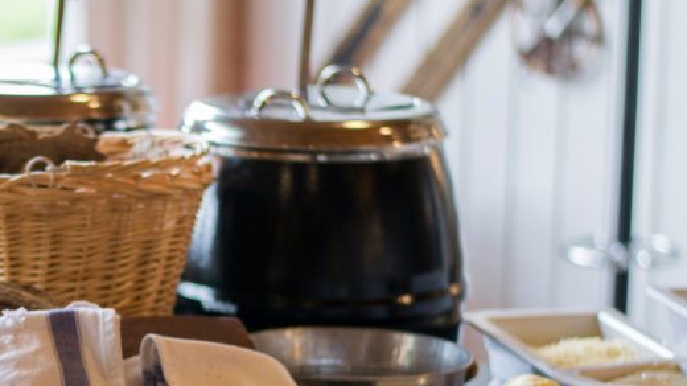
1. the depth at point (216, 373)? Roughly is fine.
It's about 201 centimeters away.
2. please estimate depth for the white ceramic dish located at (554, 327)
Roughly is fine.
It's roughly 237 centimeters from the lens.
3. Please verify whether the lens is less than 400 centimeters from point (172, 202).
yes
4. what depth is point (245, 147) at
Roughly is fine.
I'd say 242 centimeters.
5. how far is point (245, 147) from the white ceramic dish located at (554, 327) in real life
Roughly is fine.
roughly 33 centimeters
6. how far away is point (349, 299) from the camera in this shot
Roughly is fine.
Estimated at 239 centimeters.
